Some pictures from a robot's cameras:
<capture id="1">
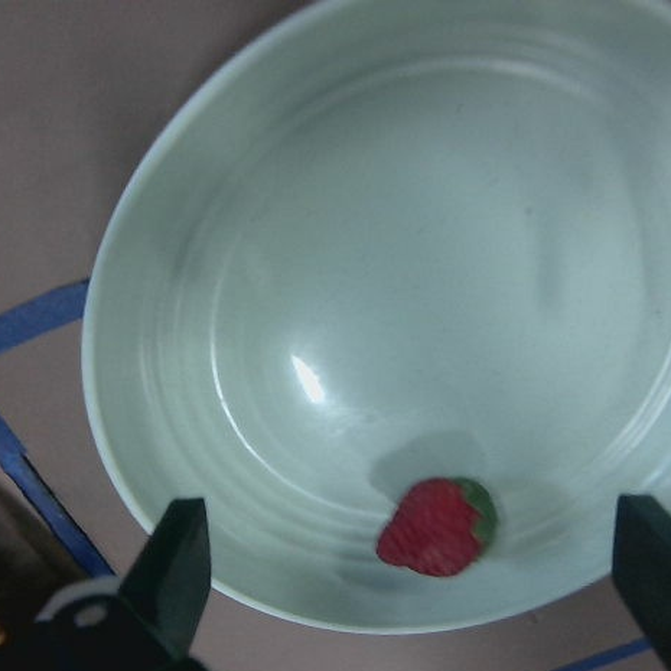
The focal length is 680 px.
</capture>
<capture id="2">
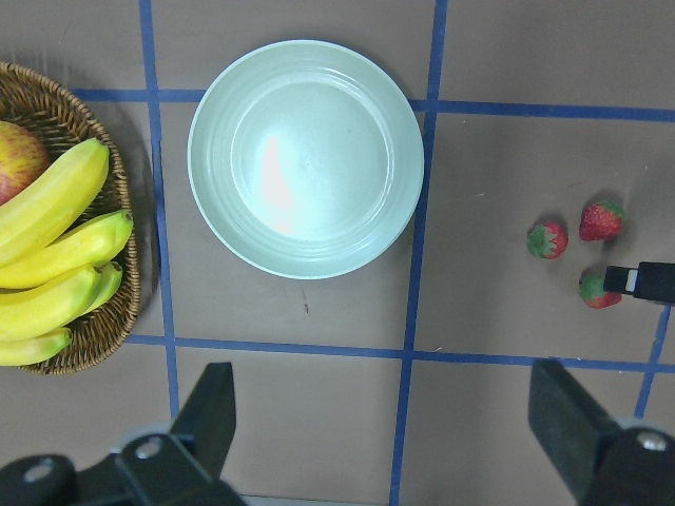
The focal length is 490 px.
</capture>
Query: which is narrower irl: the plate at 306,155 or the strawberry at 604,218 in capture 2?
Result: the strawberry
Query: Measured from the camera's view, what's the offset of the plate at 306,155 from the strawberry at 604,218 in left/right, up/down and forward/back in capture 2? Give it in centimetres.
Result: 25 cm to the left; 6 cm up; 1 cm forward
